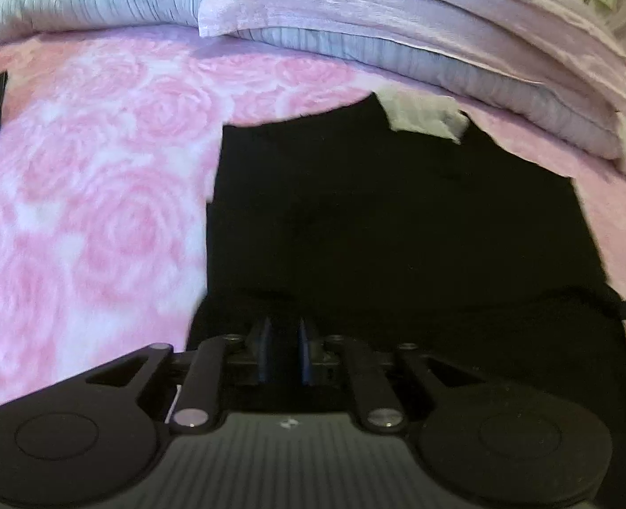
[request] camera to the point at (223, 40) distance pls
I need it in mm. Answer in JSON.
[reply] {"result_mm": 401}
[request] camera to the point at (34, 227) distance pls
I need it in mm. Answer in JSON.
[reply] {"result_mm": 198}
[request] camera to the point at (205, 29) distance pls
I need it in mm. Answer in JSON.
[reply] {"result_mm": 346}
